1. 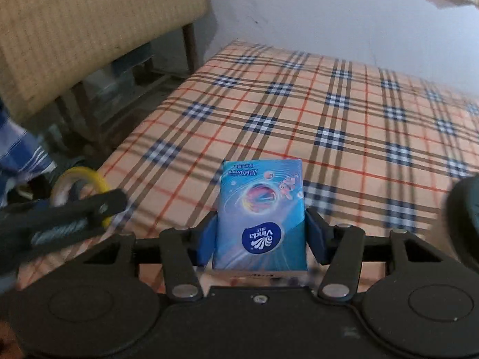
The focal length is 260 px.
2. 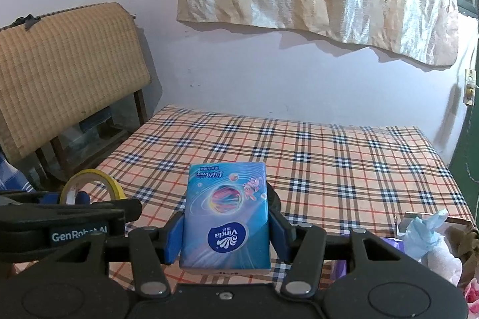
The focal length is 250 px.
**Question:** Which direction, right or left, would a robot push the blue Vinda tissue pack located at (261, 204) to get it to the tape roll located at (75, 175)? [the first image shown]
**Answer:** left

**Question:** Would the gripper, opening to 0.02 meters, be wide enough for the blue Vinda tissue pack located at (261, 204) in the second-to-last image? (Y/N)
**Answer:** N

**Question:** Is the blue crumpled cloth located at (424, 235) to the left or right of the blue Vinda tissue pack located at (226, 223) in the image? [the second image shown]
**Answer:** right

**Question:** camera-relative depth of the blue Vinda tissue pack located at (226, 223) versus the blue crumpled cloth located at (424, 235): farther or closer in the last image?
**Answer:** closer

